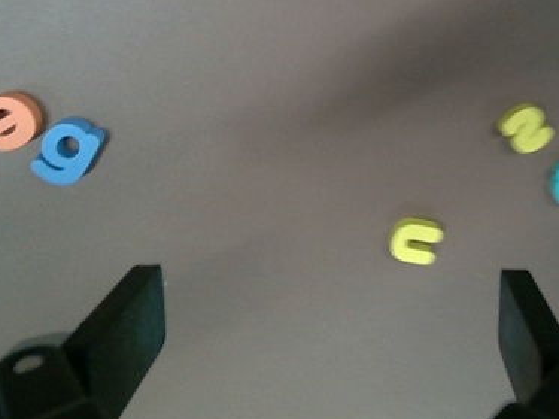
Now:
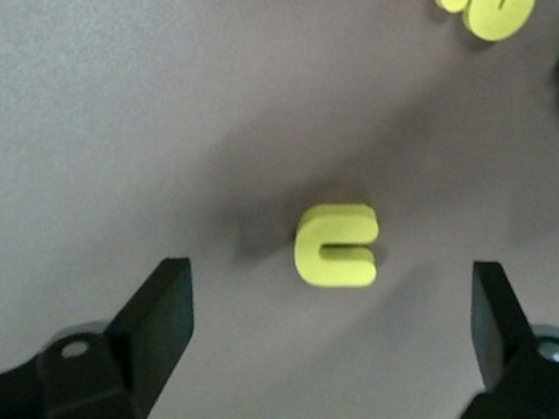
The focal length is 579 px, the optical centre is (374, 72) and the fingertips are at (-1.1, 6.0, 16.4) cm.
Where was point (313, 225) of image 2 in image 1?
[404, 228]
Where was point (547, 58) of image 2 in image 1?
[547, 164]
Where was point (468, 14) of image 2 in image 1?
[515, 137]
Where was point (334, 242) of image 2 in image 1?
[415, 239]
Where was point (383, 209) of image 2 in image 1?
[444, 226]
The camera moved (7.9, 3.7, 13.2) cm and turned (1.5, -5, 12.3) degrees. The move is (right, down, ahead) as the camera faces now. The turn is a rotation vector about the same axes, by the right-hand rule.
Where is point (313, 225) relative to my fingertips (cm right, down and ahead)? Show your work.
Match in image 1: (404, 228)
Lens distortion: small
With the camera's turn undone = (404, 228) rotated by (-1.5, 5, -12.3) degrees = (490, 230)
Disparity in x = 490 - 313 = 177 px
Pixels from centre = 490 - 374 = 116 px
Depth = (focal length * move right - pixels from centre * move ahead) / disparity = (579 * 7.9 - 116 * 13.2) / 177 = (4574.1 - 1531.2) / 177 = 3042.9 / 177 = 17.2 cm
Right of the camera = (x - centre x) * depth / focal length = (313 - 374) * 17.2 / 579 = -1.8 cm
Down from the camera = (y - centre y) * depth / focal length = (225 - 72) * 17.2 / 579 = 4.5 cm
From the fingertips = (right, down, depth) - fingertips = (-1.8, 4.5, 17.2) - (-1.1, 6.0, 16.4) = (-0.7, -1.5, 0.8) cm
Between the fingers? maybe
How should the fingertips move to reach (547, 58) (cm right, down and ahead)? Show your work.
Match in image 1: (547, 164)
Lens distortion: small
With the camera's turn undone = (547, 164) rotated by (-1.5, 5, -12.3) degrees = (622, 137)
Disparity in y = 137 - 58 = 79 px
Pixels from centre = 137 - 72 = 65 px
Depth = (focal length * move down - pixels from centre * move ahead) / disparity = (579 * 3.7 - 65 * 13.2) / 79 = (2142.3 - 858) / 79 = 1284.3 / 79 = 16.3 cm
Right of the camera = (x - centre x) * depth / focal length = (547 - 374) * 16.3 / 579 = 4.9 cm
Down from the camera = (y - centre y) * depth / focal length = (58 - 72) * 16.3 / 579 = -0.4 cm
From the fingertips = (right, down, depth) - fingertips = (4.9, -0.4, 16.3) - (-1.1, 6.0, 16.4) = (6.0, -6.4, -0.1) cm
Between the fingers? no
